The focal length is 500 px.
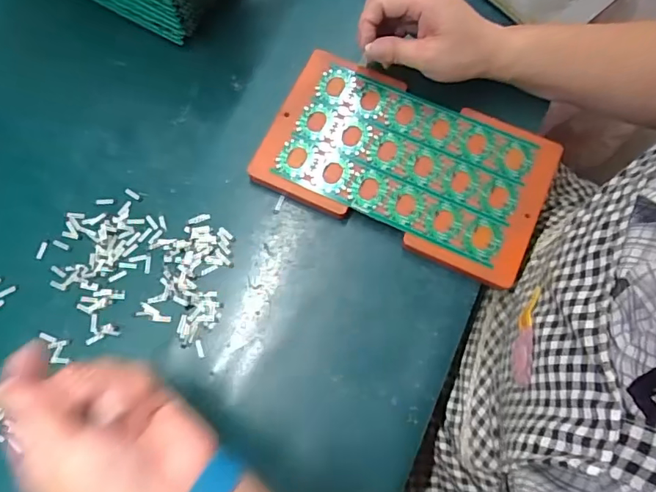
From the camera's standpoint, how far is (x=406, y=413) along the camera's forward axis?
14.95 inches

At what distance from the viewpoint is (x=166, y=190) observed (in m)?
0.439

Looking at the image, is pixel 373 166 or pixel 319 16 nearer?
pixel 373 166

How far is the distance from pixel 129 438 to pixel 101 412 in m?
0.020

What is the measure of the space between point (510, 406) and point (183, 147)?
0.344m

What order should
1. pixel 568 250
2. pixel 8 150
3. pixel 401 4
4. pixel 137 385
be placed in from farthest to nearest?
pixel 8 150
pixel 401 4
pixel 568 250
pixel 137 385

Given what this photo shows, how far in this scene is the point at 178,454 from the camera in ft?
0.867

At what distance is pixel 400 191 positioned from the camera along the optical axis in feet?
1.365

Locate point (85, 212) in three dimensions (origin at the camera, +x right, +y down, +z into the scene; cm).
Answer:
(-21.1, -2.9, 43.2)

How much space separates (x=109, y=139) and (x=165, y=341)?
19.5 cm

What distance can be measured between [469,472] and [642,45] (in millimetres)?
382

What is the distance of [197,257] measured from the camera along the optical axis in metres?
0.419

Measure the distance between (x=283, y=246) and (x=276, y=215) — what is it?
0.029 metres

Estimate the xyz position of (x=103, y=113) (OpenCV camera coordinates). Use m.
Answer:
(-0.206, -0.122, 0.456)

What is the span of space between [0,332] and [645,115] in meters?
0.569

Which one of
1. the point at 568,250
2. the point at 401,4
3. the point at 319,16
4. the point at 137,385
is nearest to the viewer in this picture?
the point at 137,385

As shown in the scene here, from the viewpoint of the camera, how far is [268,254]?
16.60 inches

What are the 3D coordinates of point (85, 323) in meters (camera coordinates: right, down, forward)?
(-0.198, 0.063, 0.404)

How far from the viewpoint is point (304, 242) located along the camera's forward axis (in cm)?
42.4

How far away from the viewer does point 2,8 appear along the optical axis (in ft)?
1.569

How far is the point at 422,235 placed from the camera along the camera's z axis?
1.330 ft

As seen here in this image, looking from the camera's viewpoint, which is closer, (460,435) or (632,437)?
(632,437)

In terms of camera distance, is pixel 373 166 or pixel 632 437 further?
pixel 373 166
